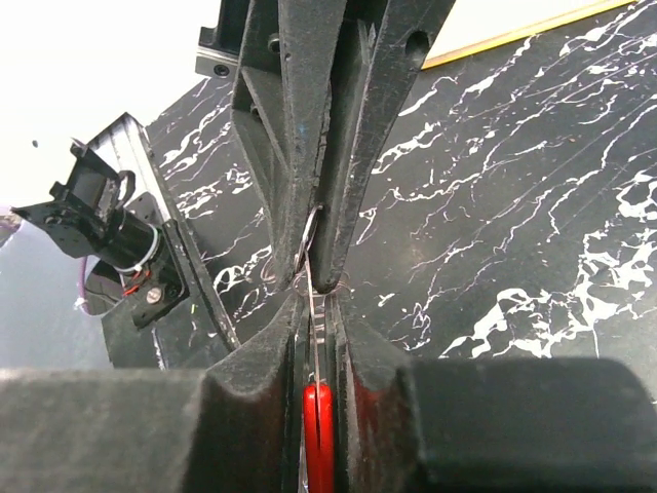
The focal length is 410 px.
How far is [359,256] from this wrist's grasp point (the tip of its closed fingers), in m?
0.221

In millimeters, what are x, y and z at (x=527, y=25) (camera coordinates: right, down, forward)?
(202, -230, 408)

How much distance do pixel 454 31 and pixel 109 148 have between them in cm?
55.1

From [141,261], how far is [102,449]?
468 millimetres

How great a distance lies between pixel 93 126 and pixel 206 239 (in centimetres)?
38.7

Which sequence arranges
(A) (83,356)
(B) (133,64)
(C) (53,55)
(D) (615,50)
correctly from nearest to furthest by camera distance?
(D) (615,50)
(A) (83,356)
(C) (53,55)
(B) (133,64)

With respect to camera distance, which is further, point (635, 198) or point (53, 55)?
point (53, 55)

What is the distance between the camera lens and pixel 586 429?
0.102 feet

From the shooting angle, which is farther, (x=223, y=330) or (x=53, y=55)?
(x=53, y=55)

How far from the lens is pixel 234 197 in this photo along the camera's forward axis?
474 millimetres

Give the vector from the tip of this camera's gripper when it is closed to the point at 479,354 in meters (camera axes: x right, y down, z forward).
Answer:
(0.116, 0.058, 0.138)

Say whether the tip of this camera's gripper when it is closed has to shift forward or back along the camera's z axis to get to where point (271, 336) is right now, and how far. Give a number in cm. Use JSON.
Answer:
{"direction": "back", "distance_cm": 4.9}

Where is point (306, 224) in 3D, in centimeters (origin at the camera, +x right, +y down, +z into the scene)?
(-0.7, -0.8, 12.3)

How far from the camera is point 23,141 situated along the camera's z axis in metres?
0.331

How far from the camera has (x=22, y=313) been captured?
53.7 cm

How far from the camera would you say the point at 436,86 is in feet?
1.411

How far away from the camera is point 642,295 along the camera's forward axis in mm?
266

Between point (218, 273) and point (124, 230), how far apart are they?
11.2cm

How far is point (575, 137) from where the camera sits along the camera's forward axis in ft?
1.113

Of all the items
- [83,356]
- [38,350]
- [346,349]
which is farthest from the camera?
[38,350]

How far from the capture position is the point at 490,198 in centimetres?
34.3

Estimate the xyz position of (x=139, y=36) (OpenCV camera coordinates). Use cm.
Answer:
(-29.0, -32.6, 60.9)

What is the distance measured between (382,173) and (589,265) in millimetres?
198

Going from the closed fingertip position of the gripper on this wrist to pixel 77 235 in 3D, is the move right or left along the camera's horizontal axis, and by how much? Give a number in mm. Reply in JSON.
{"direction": "left", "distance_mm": 233}

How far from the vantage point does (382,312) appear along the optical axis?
13.09 inches

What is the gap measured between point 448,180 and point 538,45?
178mm

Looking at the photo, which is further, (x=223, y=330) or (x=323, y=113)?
(x=223, y=330)
